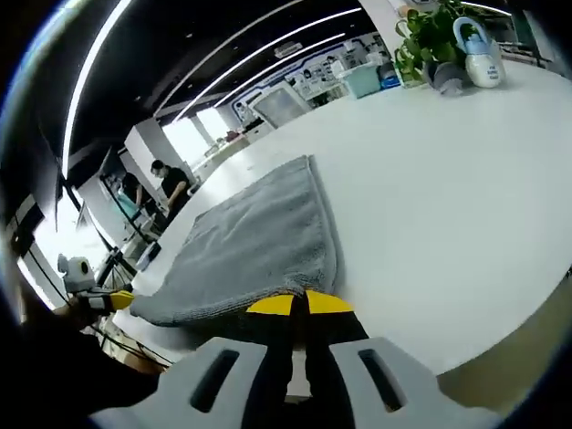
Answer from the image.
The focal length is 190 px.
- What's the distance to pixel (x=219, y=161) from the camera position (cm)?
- Close to 323.1 centimetres.
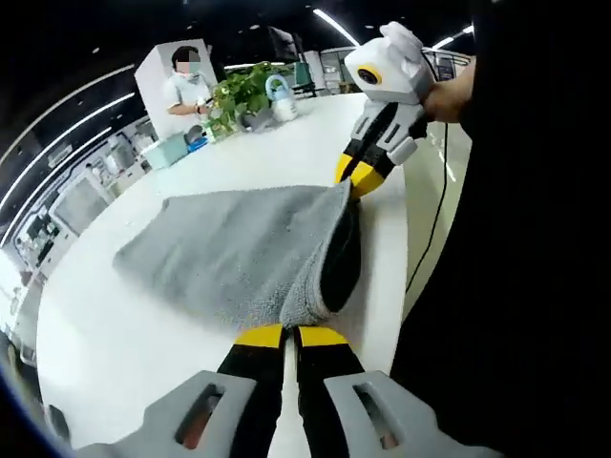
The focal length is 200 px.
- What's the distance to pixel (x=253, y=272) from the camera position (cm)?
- Close to 16.6 centimetres.
